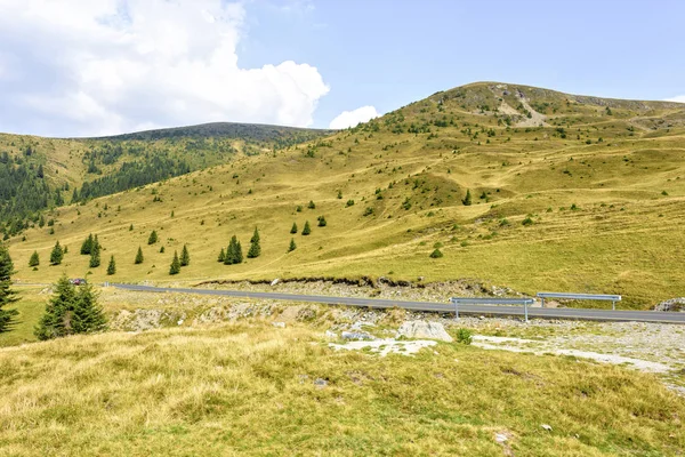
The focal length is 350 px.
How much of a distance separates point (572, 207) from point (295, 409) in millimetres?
58555

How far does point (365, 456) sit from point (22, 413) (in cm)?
872

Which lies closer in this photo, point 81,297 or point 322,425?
point 322,425

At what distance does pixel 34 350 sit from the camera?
50.0 feet

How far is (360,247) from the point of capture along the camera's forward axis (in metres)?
63.9

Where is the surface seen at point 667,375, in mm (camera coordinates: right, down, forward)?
(10905, 4925, 11609)

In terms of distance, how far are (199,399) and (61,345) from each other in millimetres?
11091

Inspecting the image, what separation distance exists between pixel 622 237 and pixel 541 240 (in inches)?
299

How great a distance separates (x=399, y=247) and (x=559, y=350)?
3912cm

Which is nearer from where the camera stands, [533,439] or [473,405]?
[533,439]

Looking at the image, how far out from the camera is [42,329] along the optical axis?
33.4 metres

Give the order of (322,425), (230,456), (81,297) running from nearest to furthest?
1. (230,456)
2. (322,425)
3. (81,297)

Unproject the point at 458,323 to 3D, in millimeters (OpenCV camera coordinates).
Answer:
(8441, 6944, 25188)

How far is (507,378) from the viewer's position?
11.0m

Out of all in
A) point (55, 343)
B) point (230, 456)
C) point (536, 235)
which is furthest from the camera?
point (536, 235)

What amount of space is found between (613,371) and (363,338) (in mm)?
9496

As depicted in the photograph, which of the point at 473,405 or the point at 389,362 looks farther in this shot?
the point at 389,362

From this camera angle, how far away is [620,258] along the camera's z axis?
107 ft

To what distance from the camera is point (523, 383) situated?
1076 cm

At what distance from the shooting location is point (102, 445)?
730 centimetres

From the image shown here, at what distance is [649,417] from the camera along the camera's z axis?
9.07 m

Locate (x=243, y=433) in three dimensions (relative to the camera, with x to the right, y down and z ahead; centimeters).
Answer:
(-226, 470, 793)

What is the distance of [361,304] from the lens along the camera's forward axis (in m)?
32.8
